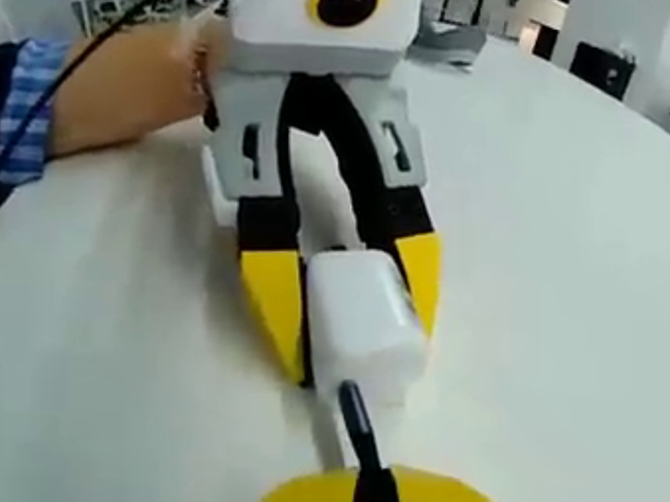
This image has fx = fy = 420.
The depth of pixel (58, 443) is 11.0 cm.
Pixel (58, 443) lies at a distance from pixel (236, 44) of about 15.7 cm.
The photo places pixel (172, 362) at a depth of 14.6 cm.
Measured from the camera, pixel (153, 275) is 18.1 cm away.
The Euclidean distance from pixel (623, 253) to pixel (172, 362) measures 29.8 cm.
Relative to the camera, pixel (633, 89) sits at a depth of 211.3 cm.
